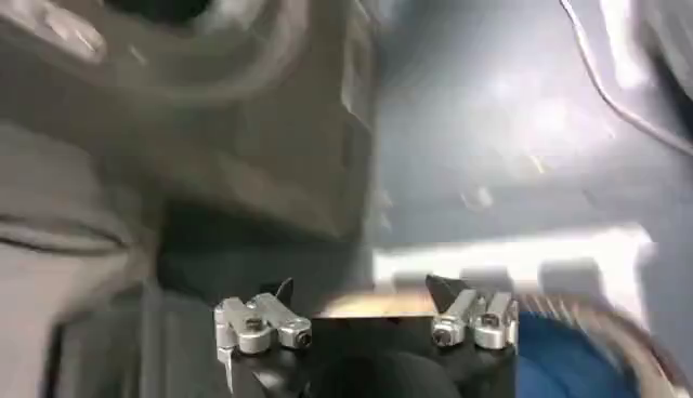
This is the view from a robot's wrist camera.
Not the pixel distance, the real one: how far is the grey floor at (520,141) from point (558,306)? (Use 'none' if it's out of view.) My estimate is 241 mm.
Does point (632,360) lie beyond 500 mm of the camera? no
